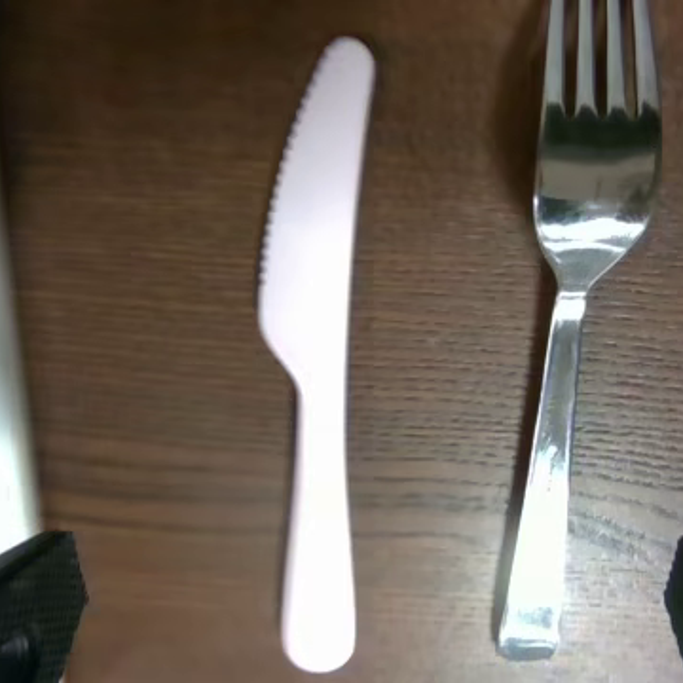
If this photo were printed on clear film and viewed from the front, would the white plastic knife located at (312,211) be on the right or left of the fork located at (598,143)?
Left
Told to pick the object farther left in the photo, which should the robot choose: the white plastic knife located at (312,211) or the fork located at (598,143)?
The white plastic knife
